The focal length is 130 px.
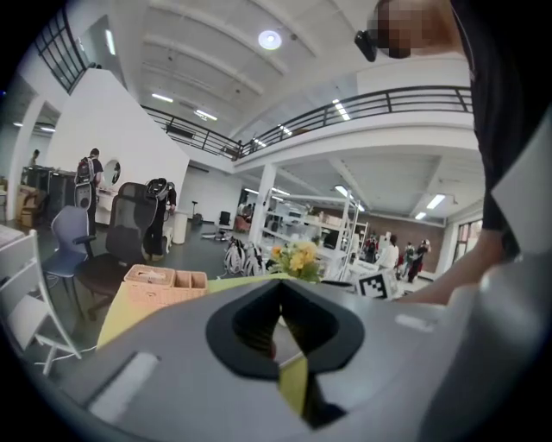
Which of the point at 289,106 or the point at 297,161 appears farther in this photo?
the point at 289,106

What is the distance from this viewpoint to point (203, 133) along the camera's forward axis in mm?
3430

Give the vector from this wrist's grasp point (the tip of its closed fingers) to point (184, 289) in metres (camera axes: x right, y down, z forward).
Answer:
(-0.344, 0.207, 0.268)

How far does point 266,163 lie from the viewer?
3038 millimetres

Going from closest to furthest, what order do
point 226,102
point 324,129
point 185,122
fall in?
point 324,129, point 185,122, point 226,102

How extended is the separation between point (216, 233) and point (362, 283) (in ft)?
13.320

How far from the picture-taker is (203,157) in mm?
3554

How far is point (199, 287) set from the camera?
48.9 cm

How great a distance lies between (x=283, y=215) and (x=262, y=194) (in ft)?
2.632

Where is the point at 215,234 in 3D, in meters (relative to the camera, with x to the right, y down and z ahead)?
(-1.861, 0.498, 3.678)

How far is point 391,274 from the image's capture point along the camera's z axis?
0.729ft

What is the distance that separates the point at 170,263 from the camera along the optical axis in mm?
1593

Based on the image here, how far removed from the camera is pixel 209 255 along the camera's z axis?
227.6cm

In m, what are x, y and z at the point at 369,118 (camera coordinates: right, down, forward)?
(1.372, -1.476, 1.416)

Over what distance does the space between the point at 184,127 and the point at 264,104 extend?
274.0cm

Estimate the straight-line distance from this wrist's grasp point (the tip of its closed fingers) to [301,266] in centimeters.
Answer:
33.8

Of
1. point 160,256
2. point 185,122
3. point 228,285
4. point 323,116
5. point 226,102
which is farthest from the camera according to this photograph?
point 226,102

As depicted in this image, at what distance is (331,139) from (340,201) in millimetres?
1086

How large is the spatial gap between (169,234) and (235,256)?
1346 millimetres

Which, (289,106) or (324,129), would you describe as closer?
(324,129)

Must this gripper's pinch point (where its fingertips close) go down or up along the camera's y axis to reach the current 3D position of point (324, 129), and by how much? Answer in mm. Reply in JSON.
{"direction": "up", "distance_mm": 1567}

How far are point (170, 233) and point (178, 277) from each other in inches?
89.47

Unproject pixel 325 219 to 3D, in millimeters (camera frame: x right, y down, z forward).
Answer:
(743, 29, 1936)

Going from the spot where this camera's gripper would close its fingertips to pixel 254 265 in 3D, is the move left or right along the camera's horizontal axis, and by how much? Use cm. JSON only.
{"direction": "left", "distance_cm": 34.2}

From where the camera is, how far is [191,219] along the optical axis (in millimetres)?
4214

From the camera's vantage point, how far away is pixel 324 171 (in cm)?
340.8

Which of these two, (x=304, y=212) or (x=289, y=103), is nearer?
(x=304, y=212)
